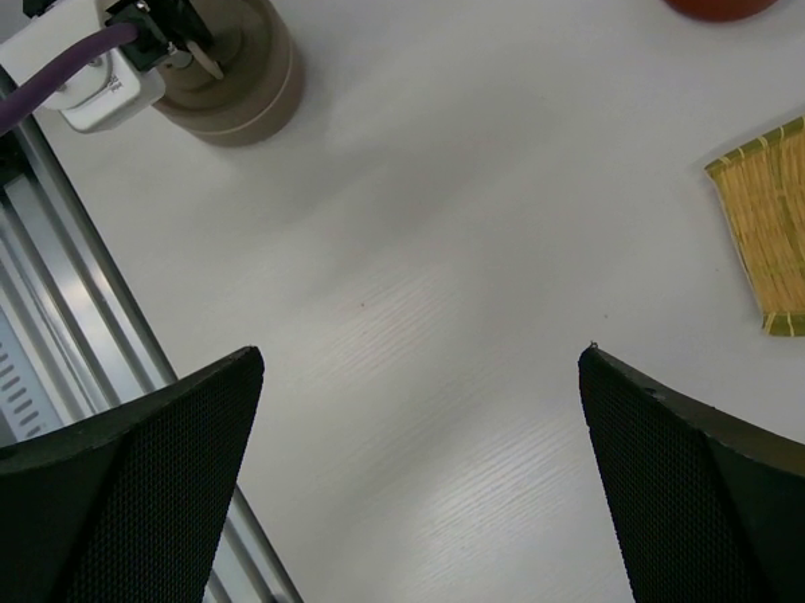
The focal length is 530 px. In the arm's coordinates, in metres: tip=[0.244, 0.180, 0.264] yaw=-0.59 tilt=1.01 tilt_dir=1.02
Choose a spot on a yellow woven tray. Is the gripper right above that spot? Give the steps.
Yellow woven tray: at (789, 186)
Spot straight below the gripper: (443, 356)
Offset right in the image: about 0.247 m
Offset up in the image: about 0.120 m
Image right, in the arm's axes = (cos(yaw), sin(yaw)) = (cos(-0.59), sin(-0.59)) = (0.831, -0.556)
Image up, in the arm's axes = (-sin(yaw), cos(yaw)) = (0.556, 0.831)
Move = offset right * image right + offset up * image up = 0.247 * (0.831, -0.556) + 0.120 * (0.556, 0.831) = (0.272, -0.038) m
Target = tip + move = (0.244, 0.180) + (0.272, -0.038) = (0.516, 0.142) m
Length of the move = sqrt(0.272^2 + (-0.038)^2) = 0.275 m
Lined up (within 0.02 m)? 0.275 >= 0.02, so no
